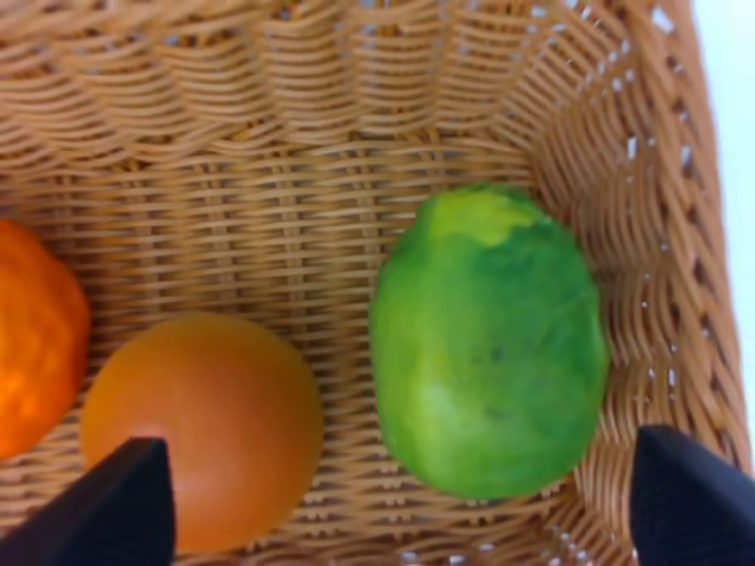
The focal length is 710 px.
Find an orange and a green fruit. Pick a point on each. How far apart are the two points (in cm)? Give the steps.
Orange: pixel (214, 383), depth ≈ 19.5 cm
Green fruit: pixel (488, 342), depth ≈ 18.0 cm
Offset in the image plane ≈ 7.4 cm
Depth offset = 19.5 - 18.0 = 1.5 cm
Distance = √(offset in the image plane² + depth offset²) = √(7.4² + 1.5²) = 7.6 cm
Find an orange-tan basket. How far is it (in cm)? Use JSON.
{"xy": [229, 156], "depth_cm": 23.8}
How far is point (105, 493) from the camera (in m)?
0.096
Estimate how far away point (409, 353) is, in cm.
18.5
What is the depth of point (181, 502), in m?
0.190
